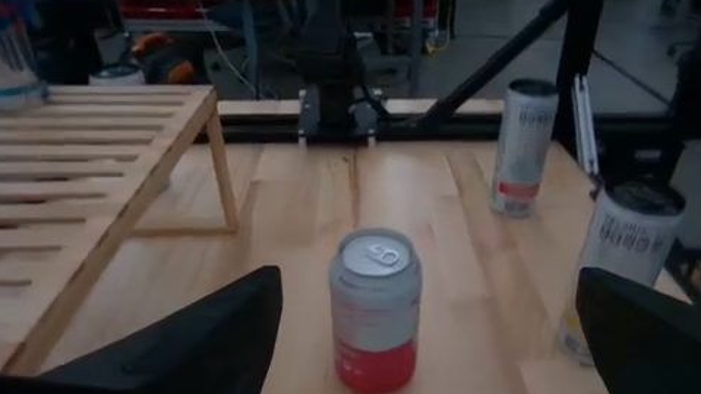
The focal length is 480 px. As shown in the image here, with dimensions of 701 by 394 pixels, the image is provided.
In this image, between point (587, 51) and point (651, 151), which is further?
point (651, 151)

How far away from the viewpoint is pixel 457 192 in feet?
2.063

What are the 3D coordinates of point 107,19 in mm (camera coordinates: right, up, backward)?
(-1629, 1193, -3384)

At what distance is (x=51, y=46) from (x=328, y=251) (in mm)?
2933

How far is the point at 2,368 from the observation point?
19.7 cm

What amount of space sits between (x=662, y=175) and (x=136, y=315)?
82.7 cm

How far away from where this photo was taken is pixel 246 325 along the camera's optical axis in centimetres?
8.6

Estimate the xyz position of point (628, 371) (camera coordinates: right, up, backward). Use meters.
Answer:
(0.052, -0.033, -0.082)

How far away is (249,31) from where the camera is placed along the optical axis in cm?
312.9

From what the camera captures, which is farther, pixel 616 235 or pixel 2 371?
pixel 616 235

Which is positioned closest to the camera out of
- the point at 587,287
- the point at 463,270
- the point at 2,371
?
the point at 587,287

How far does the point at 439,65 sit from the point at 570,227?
3816 millimetres

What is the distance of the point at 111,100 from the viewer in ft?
1.493

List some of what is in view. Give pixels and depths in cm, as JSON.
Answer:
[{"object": "red can", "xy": [373, 308], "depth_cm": 30.9}]

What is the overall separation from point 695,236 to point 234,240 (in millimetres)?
2231

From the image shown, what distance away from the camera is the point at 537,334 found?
1.351 ft

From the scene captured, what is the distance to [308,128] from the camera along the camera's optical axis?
76.4 cm

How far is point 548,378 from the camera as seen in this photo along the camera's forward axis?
0.372 meters
